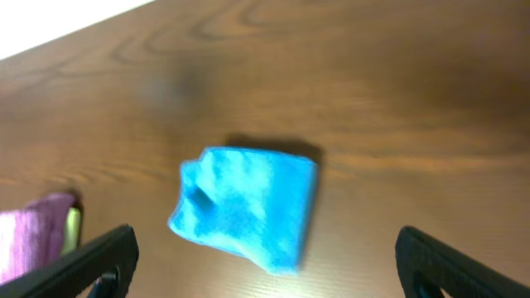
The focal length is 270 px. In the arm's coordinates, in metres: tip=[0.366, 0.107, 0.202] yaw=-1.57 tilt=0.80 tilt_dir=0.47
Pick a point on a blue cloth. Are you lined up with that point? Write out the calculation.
Blue cloth: at (242, 211)
Going straight down, the gripper lands at: (347, 230)
Gap right in the image ≈ -0.102 m
Gap up in the image ≈ 0.018 m
Image right, in the arm's axes = (cos(yaw), sin(yaw)) = (cos(-1.57), sin(-1.57)) = (0.001, -1.000)
Image up, in the arm's axes = (-sin(yaw), cos(yaw)) = (1.000, 0.001)
Move = gap right * image right + gap up * image up = -0.102 * (0.001, -1.000) + 0.018 * (1.000, 0.001) = (0.018, 0.102) m
Goal = tip + move = (0.366, 0.107) + (0.018, 0.102) = (0.384, 0.209) m
Distance to move = sqrt(0.018^2 + 0.102^2) = 0.104 m
Lined up (within 0.02 m)? 0.104 >= 0.02, so no
